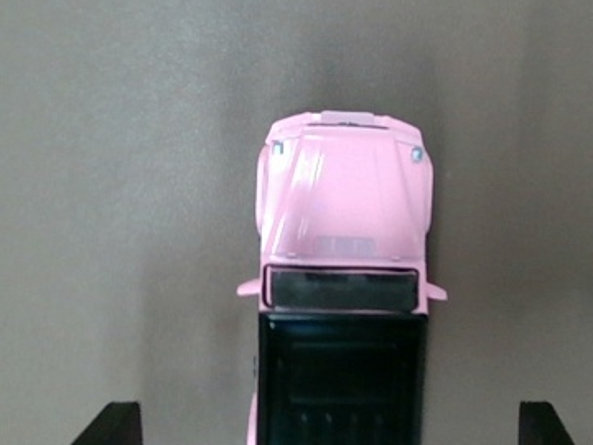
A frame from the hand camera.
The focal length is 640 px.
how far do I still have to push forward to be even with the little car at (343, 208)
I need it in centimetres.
0.9 cm
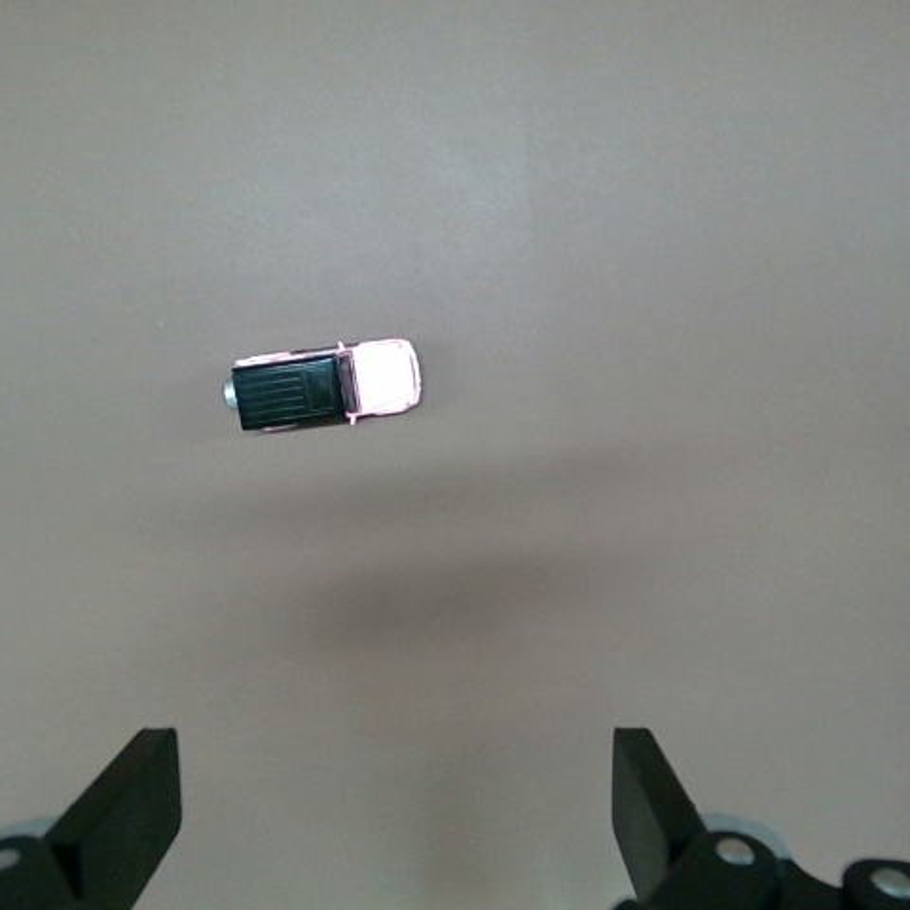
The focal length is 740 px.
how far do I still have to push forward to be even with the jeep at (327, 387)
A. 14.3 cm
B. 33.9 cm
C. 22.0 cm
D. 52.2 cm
B.
